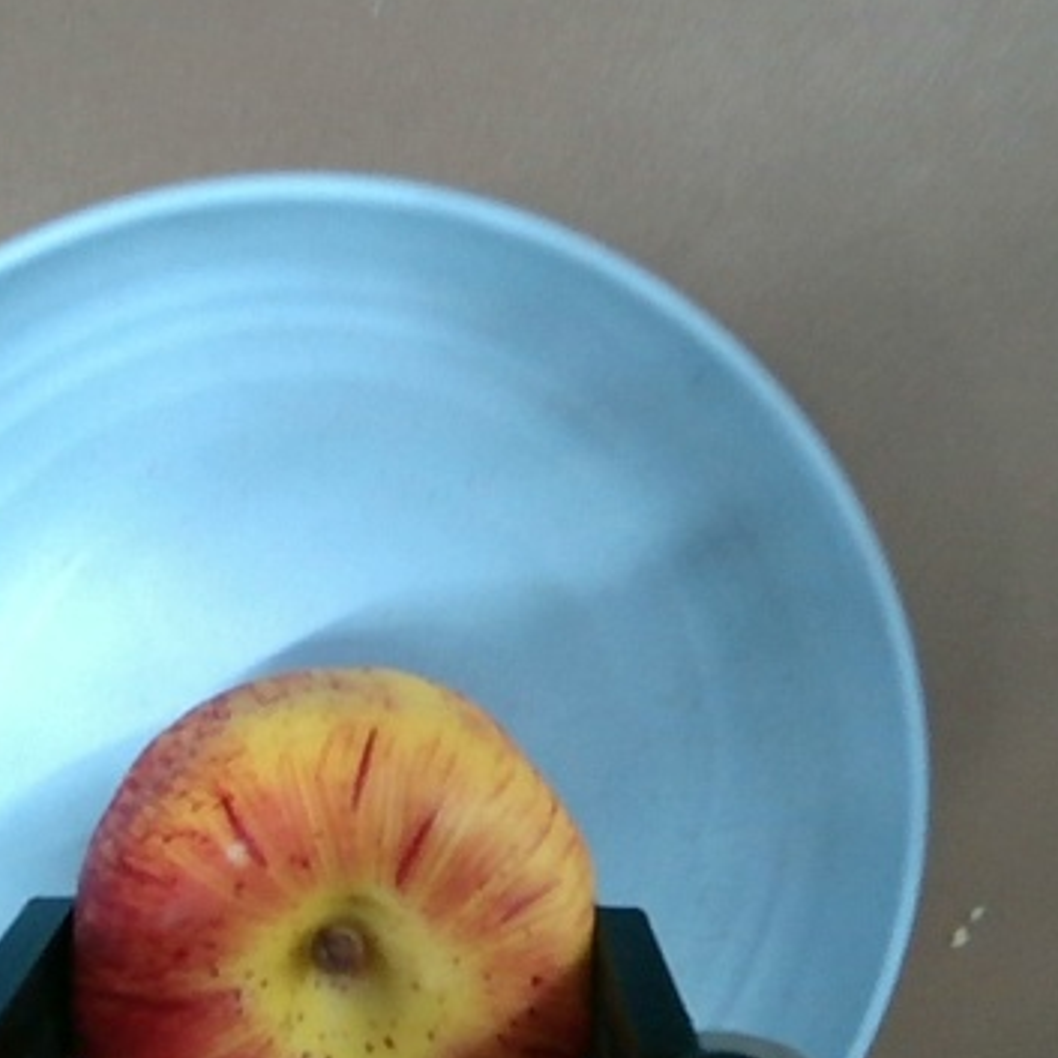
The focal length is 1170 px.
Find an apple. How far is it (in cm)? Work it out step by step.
Position in the image: (334, 903)
Endpoints: (76, 963), (588, 963)
Span in pixels = 588 − 76 = 512 px
True span ≈ 6.0 cm
Depth = focal length × true span / span in pixels = 1170 × 6.0 / 512 = 13.7 cm
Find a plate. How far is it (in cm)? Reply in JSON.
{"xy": [214, 433], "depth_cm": 19.3}
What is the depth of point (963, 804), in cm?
22.1
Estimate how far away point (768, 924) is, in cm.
20.3
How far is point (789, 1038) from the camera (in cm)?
19.8
